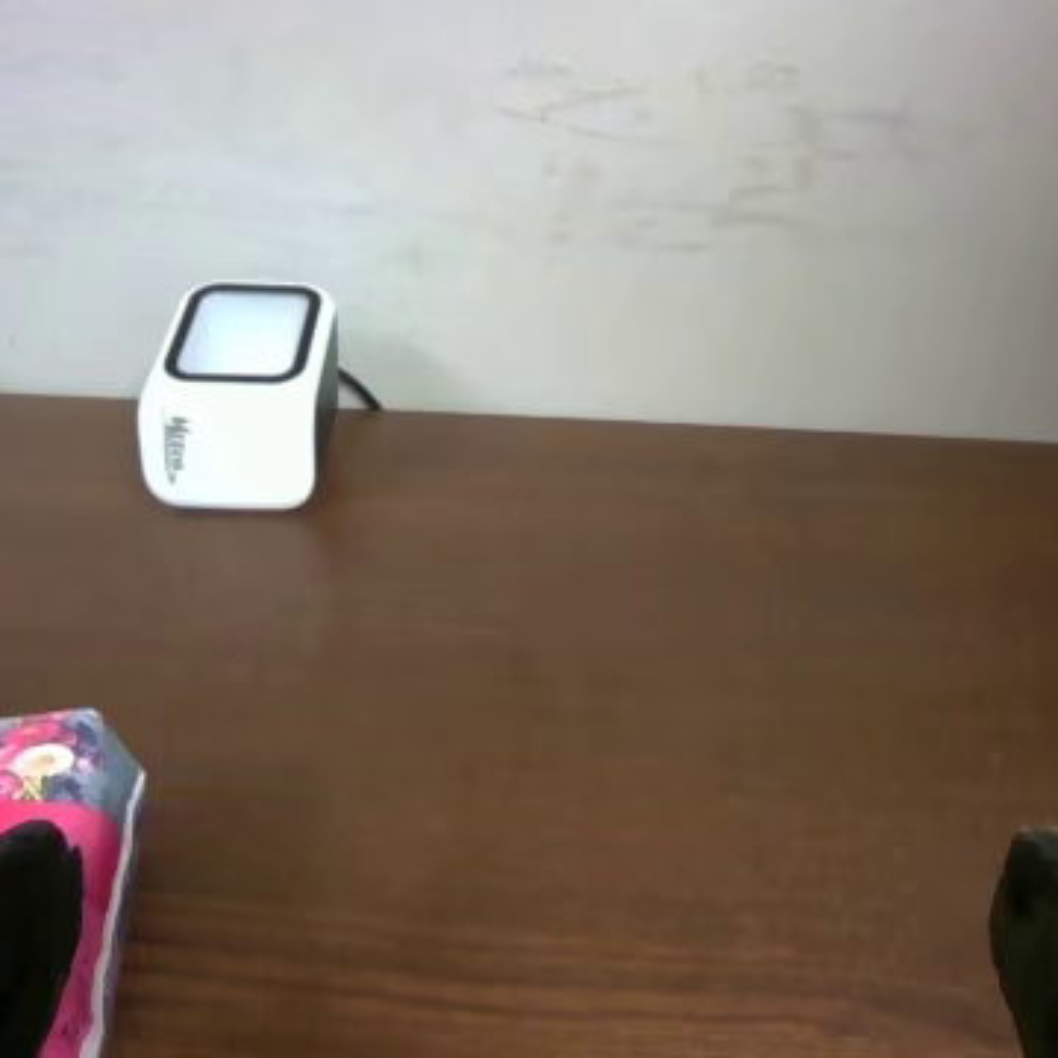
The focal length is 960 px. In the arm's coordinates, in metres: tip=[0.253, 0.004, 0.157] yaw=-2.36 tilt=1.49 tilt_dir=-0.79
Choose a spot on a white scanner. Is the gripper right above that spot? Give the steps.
White scanner: pixel (236, 409)
Where the gripper would land: below the image
Error right in the image: about -0.149 m
Error up in the image: about 0.381 m
Image right, in the arm's axes = (cos(yaw), sin(yaw)) = (cos(-2.36), sin(-2.36)) = (-0.710, -0.704)
Image up, in the arm's axes = (-sin(yaw), cos(yaw)) = (0.704, -0.710)
Move = error right * image right + error up * image up = -0.149 * (-0.710, -0.704) + 0.381 * (0.704, -0.710) = (0.374, -0.166) m
Goal = tip + move = (0.253, 0.004) + (0.374, -0.166) = (0.627, -0.162) m
Length of the move = sqrt(0.374^2 + (-0.166)^2) = 0.409 m
Lined up (within 0.02 m)? 0.409 >= 0.02, so no
